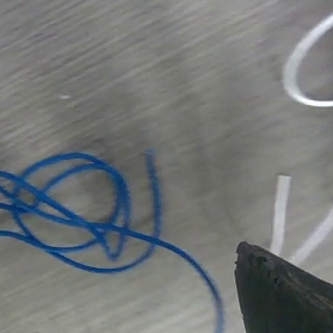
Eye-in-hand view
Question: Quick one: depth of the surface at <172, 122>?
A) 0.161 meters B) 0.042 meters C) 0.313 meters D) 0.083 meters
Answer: A) 0.161 meters

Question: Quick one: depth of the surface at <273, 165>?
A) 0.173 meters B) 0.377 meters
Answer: A) 0.173 meters

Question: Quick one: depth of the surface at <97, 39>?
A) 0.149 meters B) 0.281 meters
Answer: A) 0.149 meters

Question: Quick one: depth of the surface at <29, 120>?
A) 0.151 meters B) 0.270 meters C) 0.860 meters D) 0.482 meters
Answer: A) 0.151 meters

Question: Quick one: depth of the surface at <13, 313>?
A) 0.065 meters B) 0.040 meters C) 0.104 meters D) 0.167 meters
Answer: D) 0.167 meters

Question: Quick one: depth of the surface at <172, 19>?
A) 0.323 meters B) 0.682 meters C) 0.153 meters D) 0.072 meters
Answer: C) 0.153 meters

